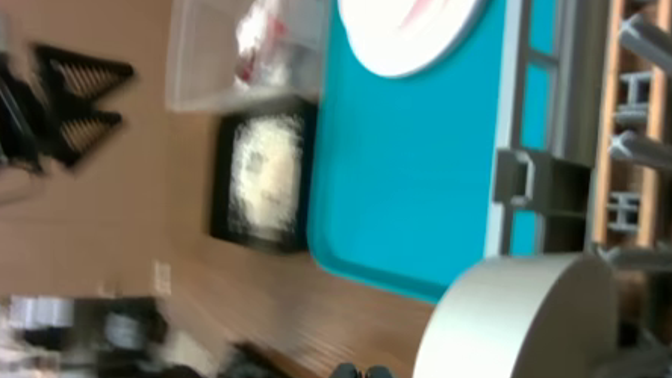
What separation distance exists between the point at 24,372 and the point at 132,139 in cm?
286.5

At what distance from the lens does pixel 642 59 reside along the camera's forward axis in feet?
0.960

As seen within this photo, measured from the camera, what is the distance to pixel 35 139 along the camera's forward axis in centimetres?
41.7

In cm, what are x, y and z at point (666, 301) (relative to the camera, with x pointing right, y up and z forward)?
(18.9, -6.4, 26.6)

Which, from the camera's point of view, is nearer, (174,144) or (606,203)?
(606,203)

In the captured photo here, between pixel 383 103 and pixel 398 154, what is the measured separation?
0.061 m

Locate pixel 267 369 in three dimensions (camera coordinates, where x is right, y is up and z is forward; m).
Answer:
(-0.086, -0.228, 0.612)

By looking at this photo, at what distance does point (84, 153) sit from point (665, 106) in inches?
19.21

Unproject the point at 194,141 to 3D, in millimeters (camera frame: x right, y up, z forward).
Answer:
(-266, 89, 947)

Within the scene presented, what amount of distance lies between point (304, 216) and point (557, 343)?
0.386 metres

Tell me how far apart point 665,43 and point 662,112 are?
0.044 meters

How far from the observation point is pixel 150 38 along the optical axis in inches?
39.36

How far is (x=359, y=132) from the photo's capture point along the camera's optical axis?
1.726 ft

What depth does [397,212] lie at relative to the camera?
1.522 feet

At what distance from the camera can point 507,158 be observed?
0.262 m

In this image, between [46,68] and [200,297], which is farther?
[200,297]

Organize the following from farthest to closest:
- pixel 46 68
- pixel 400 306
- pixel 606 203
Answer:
pixel 400 306 → pixel 46 68 → pixel 606 203

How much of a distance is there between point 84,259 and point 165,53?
439mm

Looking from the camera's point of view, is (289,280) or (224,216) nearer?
(289,280)

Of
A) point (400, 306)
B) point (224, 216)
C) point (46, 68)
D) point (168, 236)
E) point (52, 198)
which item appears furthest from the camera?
point (168, 236)

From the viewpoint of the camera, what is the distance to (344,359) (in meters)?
0.512

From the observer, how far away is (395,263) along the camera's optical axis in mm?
459

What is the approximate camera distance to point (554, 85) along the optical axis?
0.275 metres
